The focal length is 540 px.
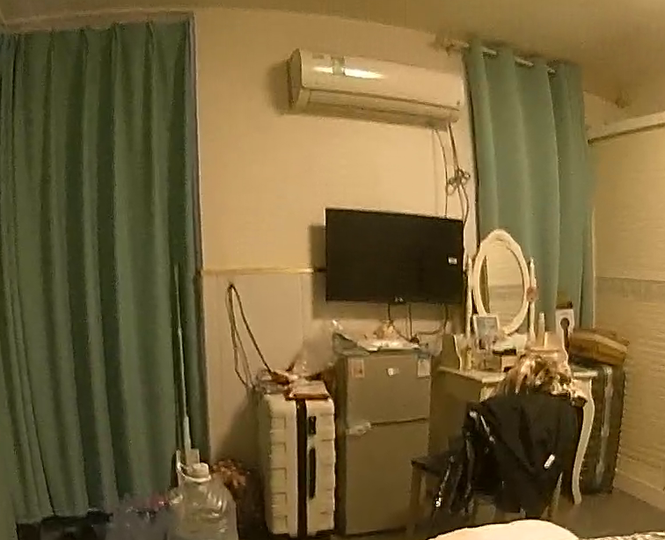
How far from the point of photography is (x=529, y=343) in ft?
8.819

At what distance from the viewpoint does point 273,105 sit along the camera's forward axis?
8.434 ft

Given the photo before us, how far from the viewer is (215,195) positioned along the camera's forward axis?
8.098 feet

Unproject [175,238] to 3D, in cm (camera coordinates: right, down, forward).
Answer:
(-70.7, -15.8, 241.6)

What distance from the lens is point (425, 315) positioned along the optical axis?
2.695m

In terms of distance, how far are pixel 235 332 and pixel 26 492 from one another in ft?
4.091

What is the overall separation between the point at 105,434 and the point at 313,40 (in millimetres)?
2207

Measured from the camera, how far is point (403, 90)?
259.0 cm

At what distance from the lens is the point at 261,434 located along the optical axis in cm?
224.2

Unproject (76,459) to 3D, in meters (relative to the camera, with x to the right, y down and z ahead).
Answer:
(-1.183, 0.842, 2.186)

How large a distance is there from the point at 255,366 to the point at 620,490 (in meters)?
2.147

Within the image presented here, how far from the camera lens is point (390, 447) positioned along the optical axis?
2.213 metres

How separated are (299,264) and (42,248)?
1.190 metres

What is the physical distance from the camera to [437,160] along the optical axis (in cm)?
281.1

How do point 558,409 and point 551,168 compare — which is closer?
point 558,409

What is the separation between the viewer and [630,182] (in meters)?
2.769

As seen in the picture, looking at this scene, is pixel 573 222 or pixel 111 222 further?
pixel 573 222

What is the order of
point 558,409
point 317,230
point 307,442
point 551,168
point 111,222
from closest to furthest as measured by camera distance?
point 558,409
point 307,442
point 111,222
point 317,230
point 551,168

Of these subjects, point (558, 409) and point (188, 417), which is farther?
point (188, 417)

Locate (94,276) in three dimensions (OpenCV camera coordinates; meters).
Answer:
(-1.056, -0.004, 2.277)

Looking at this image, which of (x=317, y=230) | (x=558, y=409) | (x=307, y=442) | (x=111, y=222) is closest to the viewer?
(x=558, y=409)

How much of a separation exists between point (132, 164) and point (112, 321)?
2.427ft

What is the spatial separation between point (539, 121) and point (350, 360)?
1901 mm
